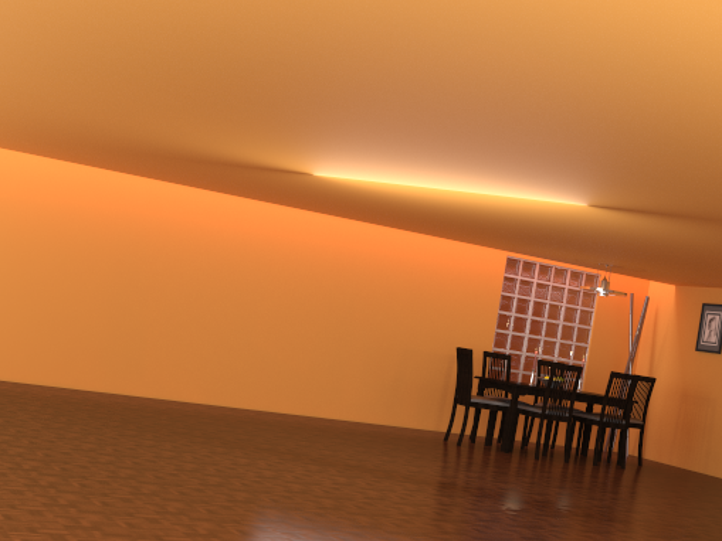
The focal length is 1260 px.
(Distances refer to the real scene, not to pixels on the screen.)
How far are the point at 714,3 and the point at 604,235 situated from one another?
222 inches

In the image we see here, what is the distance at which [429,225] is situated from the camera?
10002mm

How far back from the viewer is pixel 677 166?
17.1 ft

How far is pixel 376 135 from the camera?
5819mm

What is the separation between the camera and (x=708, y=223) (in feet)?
22.6

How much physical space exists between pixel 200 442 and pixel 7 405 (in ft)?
4.49

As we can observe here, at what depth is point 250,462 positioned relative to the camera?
7031 mm

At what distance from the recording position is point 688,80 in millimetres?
3690

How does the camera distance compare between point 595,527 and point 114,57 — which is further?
point 595,527

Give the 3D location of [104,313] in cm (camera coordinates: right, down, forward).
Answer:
(-202, 35, 1030)

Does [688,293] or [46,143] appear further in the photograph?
[688,293]

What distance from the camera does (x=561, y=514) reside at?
6.66 metres

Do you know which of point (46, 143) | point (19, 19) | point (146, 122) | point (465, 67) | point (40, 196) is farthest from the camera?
point (40, 196)

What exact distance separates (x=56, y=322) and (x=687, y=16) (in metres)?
7.84

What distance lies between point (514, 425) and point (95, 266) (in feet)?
11.8

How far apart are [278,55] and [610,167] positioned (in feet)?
5.92

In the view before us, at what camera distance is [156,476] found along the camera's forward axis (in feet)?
19.5

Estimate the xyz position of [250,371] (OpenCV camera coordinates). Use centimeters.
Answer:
(-93, 86, 1078)

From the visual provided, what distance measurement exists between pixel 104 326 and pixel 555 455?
3.90 metres

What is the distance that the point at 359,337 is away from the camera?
1116 cm

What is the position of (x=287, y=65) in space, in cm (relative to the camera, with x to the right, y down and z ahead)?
(-26, -72, 458)

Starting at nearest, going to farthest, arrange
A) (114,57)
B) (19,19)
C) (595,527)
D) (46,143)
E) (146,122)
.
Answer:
(19,19), (114,57), (595,527), (146,122), (46,143)

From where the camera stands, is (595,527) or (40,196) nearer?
(595,527)
